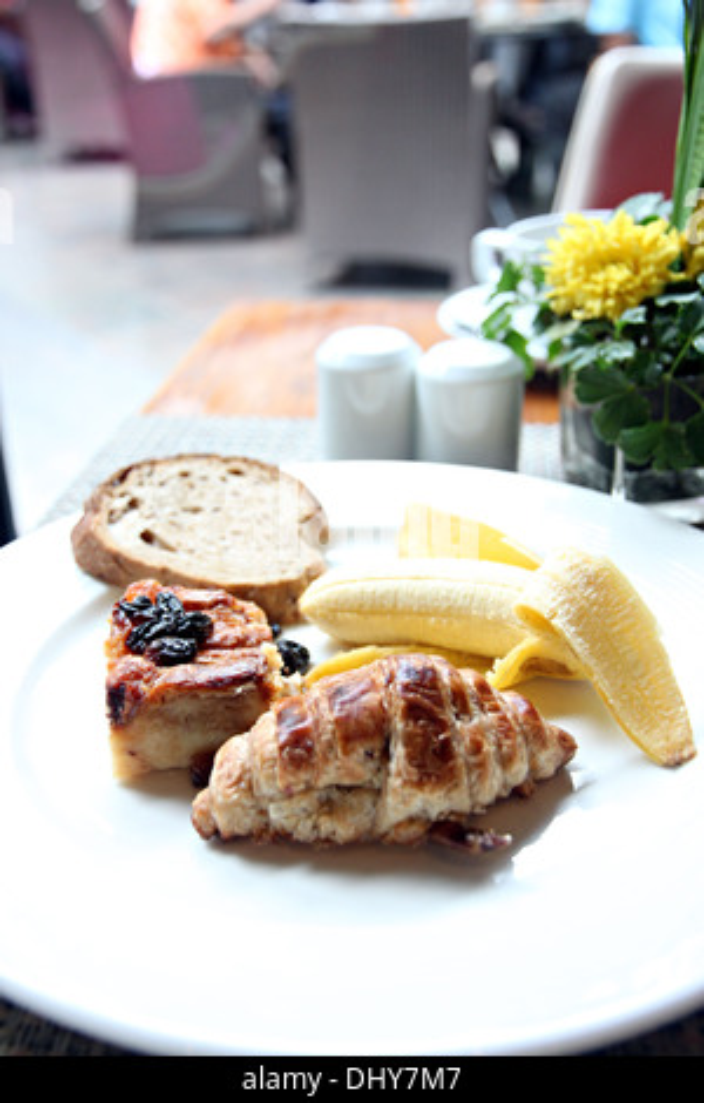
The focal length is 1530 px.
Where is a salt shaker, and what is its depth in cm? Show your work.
Location: (367, 393)
Endpoints: (364, 458), (369, 327)
Size in the image = √((369 - 364)² + (458 - 327)²) = 131 px
Real size ≈ 5.8 cm
Depth = focal length × real size / size in the image = 1530 × 5.8 / 131 = 67.7 cm
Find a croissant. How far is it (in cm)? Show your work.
Location: (381, 759)
Endpoints: (198, 796), (569, 735)
Size in the image = √((569 - 198)² + (796 - 735)²) = 376 px
Real size ≈ 11.3 cm
Depth = focal length × real size / size in the image = 1530 × 11.3 / 376 = 46.0 cm
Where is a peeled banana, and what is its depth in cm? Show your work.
Location: (437, 611)
Endpoints: (308, 587), (569, 648)
Size in the image = √((569 - 308)² + (648 - 587)²) = 268 px
Real size ≈ 9.5 cm
Depth = focal length × real size / size in the image = 1530 × 9.5 / 268 = 54.2 cm
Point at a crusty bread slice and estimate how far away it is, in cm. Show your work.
Location: (205, 529)
Endpoints: (83, 515), (325, 540)
Size in the image = √((325 - 83)² + (540 - 515)²) = 243 px
Real size ≈ 9.9 cm
Depth = focal length × real size / size in the image = 1530 × 9.9 / 243 = 62.3 cm
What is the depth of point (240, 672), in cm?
49.9
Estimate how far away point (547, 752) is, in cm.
47.9
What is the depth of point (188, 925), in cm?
43.4
